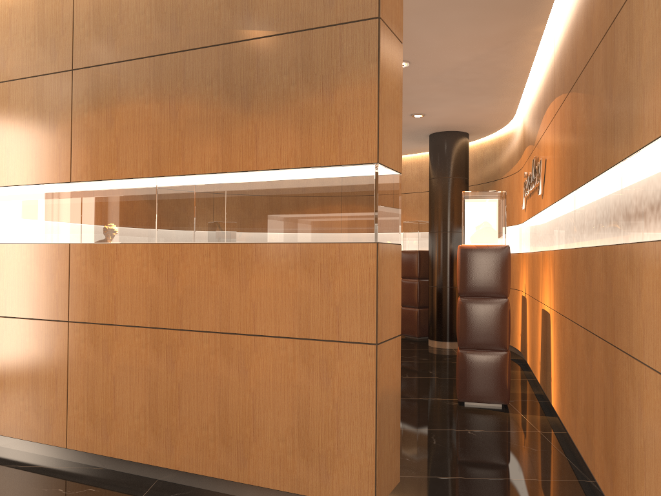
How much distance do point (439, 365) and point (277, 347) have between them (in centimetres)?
464

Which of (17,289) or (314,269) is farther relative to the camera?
(17,289)

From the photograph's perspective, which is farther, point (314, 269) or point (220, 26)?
point (220, 26)

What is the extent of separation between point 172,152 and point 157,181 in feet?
0.66

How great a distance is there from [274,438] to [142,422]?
3.01 ft

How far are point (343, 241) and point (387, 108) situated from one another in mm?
746

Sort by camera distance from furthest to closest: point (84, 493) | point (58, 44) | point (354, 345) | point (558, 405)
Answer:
1. point (558, 405)
2. point (58, 44)
3. point (84, 493)
4. point (354, 345)

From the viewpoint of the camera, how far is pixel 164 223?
3464 mm

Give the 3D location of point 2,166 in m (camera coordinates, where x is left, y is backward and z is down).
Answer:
(2.33, -4.06, -0.58)

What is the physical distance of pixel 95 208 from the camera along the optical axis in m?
3.69

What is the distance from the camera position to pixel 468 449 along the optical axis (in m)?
4.12

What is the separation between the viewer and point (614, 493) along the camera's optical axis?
2875 mm

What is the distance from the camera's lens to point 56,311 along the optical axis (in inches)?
150

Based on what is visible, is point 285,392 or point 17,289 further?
point 17,289

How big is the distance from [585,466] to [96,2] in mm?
4418

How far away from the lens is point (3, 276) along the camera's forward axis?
4.03 metres

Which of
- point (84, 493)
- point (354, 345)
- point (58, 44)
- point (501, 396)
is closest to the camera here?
point (354, 345)

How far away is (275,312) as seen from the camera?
3138mm

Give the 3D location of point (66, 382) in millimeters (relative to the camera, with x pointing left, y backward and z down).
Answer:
(1734, -3764, 885)

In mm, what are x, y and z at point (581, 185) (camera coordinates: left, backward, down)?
(-1640, -3733, -410)

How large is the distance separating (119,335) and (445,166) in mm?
6261

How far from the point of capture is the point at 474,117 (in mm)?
7903

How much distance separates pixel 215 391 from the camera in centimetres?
329
